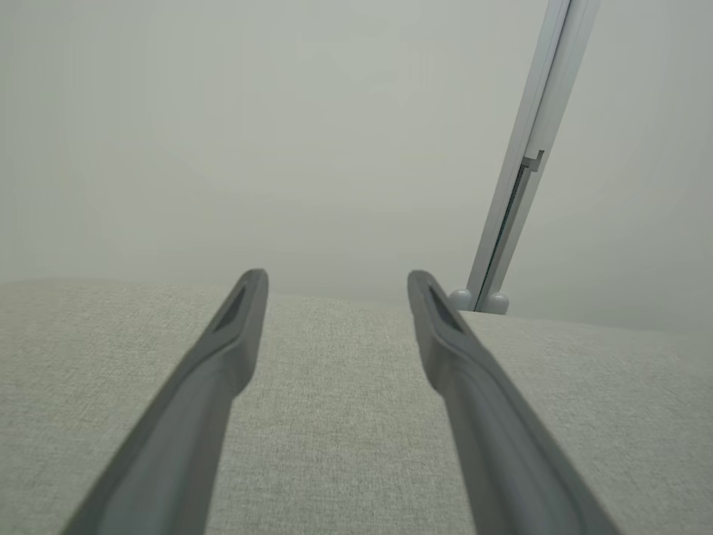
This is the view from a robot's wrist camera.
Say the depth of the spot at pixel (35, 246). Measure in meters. around 0.677 meters
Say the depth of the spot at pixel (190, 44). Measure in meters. around 0.523 meters
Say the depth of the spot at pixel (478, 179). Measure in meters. around 0.612 meters
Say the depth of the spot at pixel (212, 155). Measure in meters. around 0.597 meters
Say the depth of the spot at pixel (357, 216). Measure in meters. around 0.643 meters
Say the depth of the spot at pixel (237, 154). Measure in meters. around 0.596 meters
